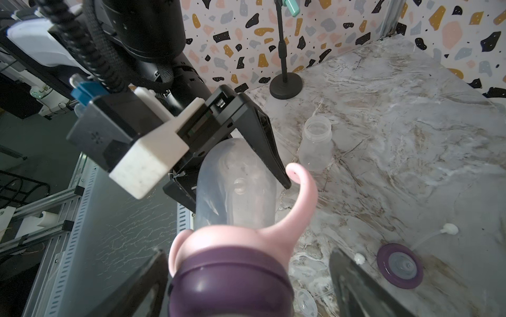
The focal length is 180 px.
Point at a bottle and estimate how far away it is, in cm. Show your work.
Position in the image: (315, 150)
Opposite edges: (301, 142), (332, 144)
Span in pixels = sqrt((332 - 301)^2 + (144 - 142)^2) = 31 px
True span ≈ 6.9 cm
Depth = focal length * true span / span in pixels = 180 * 6.9 / 31 = 40.1 cm
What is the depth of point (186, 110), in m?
0.127
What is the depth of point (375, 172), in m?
0.424
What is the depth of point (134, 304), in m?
0.069
